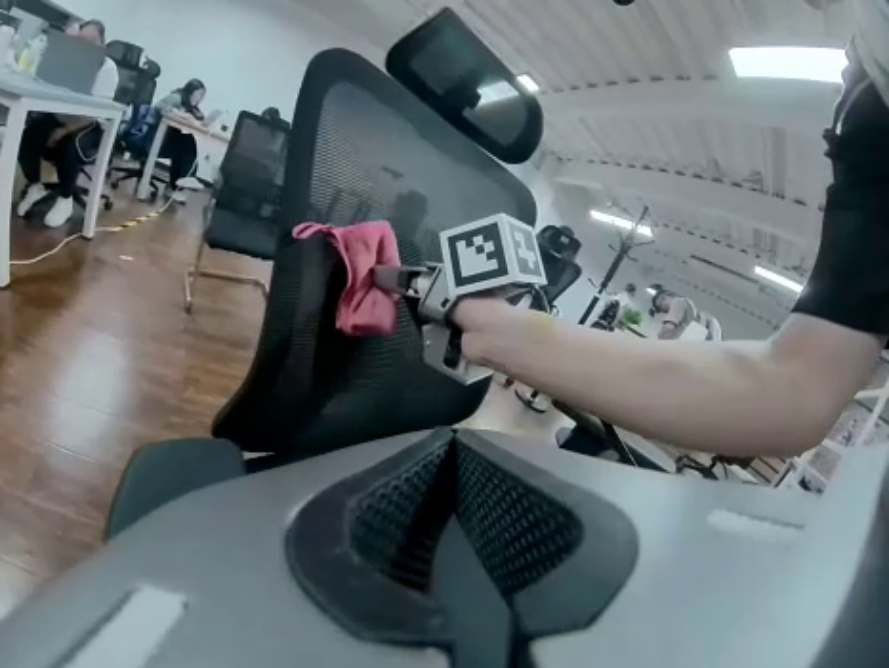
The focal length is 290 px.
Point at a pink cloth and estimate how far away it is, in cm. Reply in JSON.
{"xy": [363, 273], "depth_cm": 33.7}
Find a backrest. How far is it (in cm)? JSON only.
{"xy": [351, 178], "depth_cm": 34.3}
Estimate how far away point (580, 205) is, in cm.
456.0
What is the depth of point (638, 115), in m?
2.117
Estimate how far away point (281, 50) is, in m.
2.515
